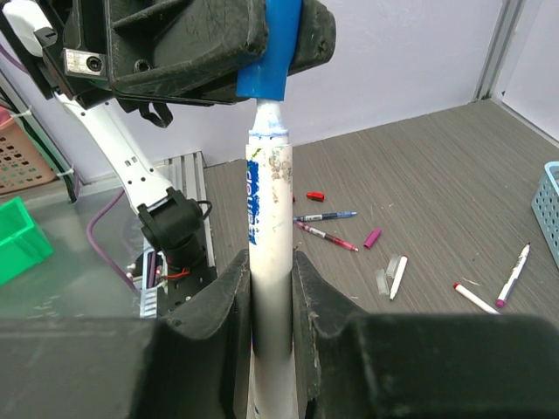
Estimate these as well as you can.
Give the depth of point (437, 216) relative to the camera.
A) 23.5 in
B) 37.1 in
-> A) 23.5 in
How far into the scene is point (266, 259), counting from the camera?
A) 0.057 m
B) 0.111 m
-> B) 0.111 m
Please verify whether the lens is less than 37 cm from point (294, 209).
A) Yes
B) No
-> B) No
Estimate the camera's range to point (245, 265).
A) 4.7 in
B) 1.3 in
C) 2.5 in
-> A) 4.7 in
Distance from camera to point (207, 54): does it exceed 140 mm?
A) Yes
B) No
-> B) No
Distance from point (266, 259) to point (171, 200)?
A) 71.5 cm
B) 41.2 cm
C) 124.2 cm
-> B) 41.2 cm
